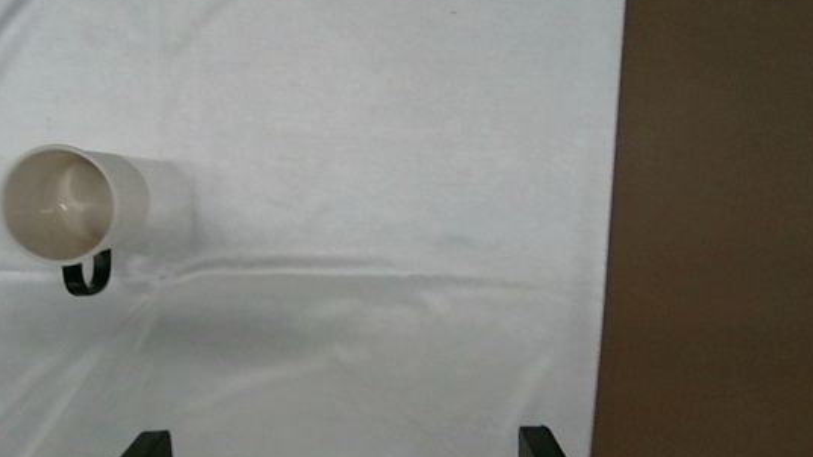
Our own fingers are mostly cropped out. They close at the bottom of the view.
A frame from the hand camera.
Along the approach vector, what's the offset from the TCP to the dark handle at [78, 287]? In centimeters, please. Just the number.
32.9
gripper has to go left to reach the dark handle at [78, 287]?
yes
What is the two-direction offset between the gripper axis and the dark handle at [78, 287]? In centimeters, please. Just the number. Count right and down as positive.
[-24.7, 3.3]
